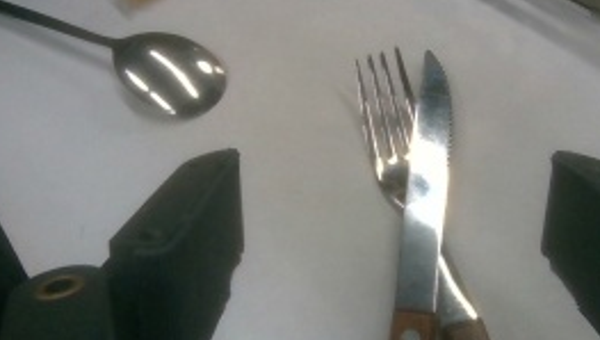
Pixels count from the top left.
> What's the straight distance from the wood-handled steel fork @ 384,117 over to the wood-handled steel knife @ 418,206? Measure in inches.
1.8 in
> Of the wood-handled steel knife @ 418,206 and the wood-handled steel fork @ 384,117, which sits deeper in the scene?
the wood-handled steel fork
> How far apart are the spot at 343,7 and the spot at 432,261 in real space, point to point? Measure in inches.
5.3 in
> Let me check the distance from the spot at 393,261 to the spot at 336,65. Measure in inches.
3.7 in
> The spot at 99,233 is how far from the camera? Measure in inches.
7.8 in
> Distance of the spot at 336,65 from the lens? Measure in inches.
8.6 in
> Depth to the spot at 432,261, please. Measure in inches.
6.3 in
